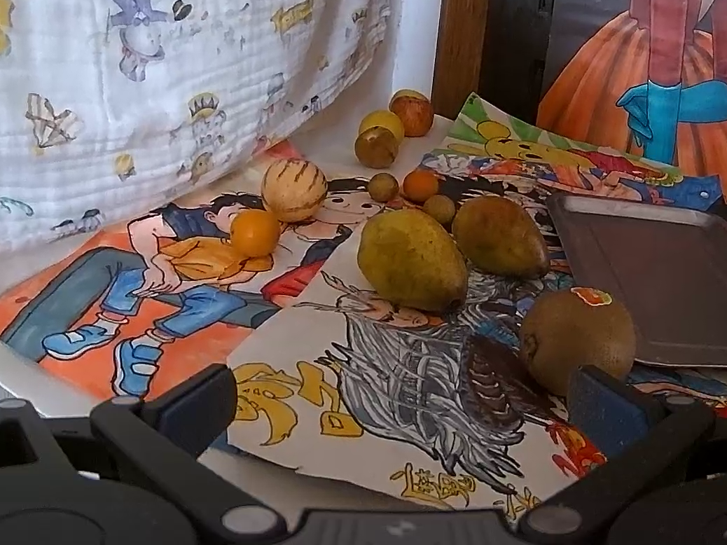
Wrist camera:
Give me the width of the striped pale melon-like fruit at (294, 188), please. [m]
0.051
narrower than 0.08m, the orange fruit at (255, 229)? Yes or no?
Yes
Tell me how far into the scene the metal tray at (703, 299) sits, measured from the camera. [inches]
14.1
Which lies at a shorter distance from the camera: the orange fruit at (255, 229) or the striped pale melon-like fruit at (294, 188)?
orange fruit
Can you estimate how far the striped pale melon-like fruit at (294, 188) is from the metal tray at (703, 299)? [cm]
33.0
